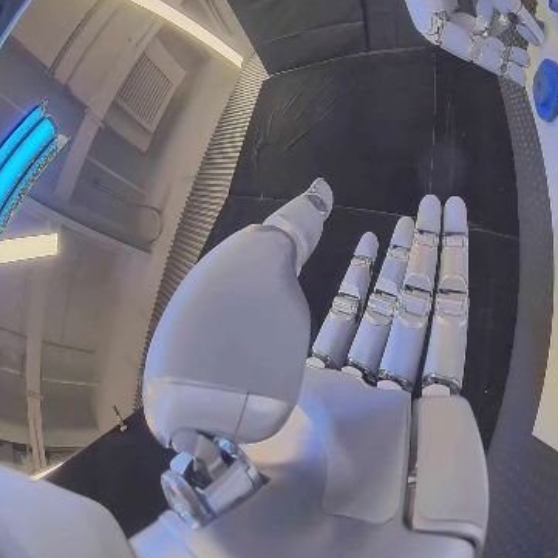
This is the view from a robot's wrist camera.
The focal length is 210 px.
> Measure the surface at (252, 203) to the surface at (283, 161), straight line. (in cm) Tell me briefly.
The 3D distance between the surface at (252, 203) and the surface at (283, 161) comes to 22.6 cm.
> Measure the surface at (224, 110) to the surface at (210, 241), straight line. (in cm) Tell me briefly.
The 3D distance between the surface at (224, 110) and the surface at (210, 241) comes to 107.5 cm.
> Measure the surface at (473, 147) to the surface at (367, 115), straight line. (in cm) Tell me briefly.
The 3D distance between the surface at (473, 147) and the surface at (367, 115) comes to 45.3 cm.
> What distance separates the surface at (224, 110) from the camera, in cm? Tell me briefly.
The camera sees the surface at (224, 110) at a depth of 153.0 cm.
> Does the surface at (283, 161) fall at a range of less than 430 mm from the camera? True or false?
false
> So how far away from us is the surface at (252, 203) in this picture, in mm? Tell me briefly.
The z-distance from the camera to the surface at (252, 203) is 1008 mm.
